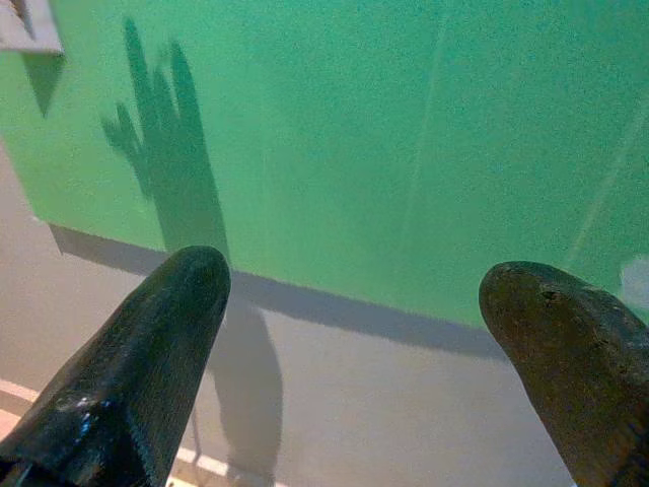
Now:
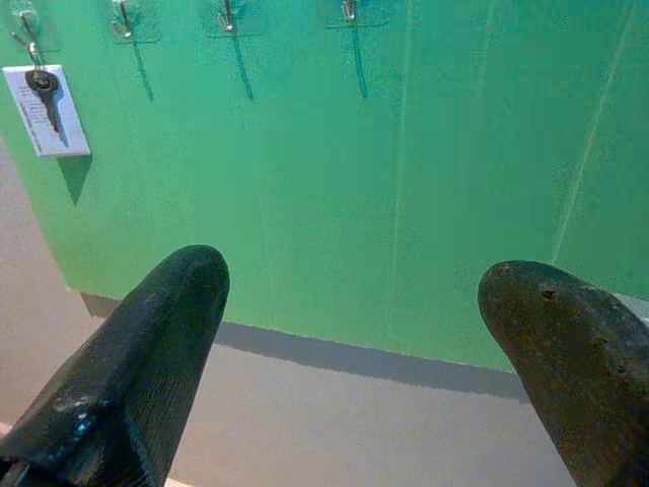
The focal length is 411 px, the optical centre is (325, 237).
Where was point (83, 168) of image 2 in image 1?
[54, 71]
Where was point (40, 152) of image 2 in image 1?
[2, 44]
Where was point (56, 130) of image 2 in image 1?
[20, 16]
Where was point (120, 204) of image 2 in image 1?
[98, 120]
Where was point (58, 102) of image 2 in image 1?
out of view
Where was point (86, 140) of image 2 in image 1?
[58, 35]
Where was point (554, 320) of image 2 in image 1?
on the gripper
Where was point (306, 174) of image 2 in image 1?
[322, 96]
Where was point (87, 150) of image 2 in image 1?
[60, 48]
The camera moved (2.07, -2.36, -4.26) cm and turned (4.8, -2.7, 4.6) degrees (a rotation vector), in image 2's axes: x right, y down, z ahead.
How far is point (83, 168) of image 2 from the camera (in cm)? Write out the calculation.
In image 1: (54, 71)
Lens distortion: small
Without the rotation = (54, 71) rotated by (-4.8, 2.7, -4.6) degrees = (77, 134)
Disparity in y = 134 - 168 = -34 px
Pixels from centre = 134 - 237 = -103 px
Depth = (focal length × move down - pixels from centre × move ahead) / disparity = (411 × (-2.36) - (-103) × (-4.26)) / (-34) = (-969.96 - 438.78) / (-34) = -1408.74 / (-34) = 41.4 cm
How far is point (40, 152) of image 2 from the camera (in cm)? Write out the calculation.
In image 1: (2, 44)
Lens distortion: small
Without the rotation = (2, 44) rotated by (-4.8, 2.7, -4.6) degrees = (30, 114)
Disparity in y = 114 - 152 = -38 px
Pixels from centre = 114 - 237 = -123 px
Depth = (focal length × move down - pixels from centre × move ahead) / disparity = (411 × (-2.36) - (-123) × (-4.26)) / (-38) = (-969.96 - 523.98) / (-38) = -1493.94 / (-38) = 39.3 cm
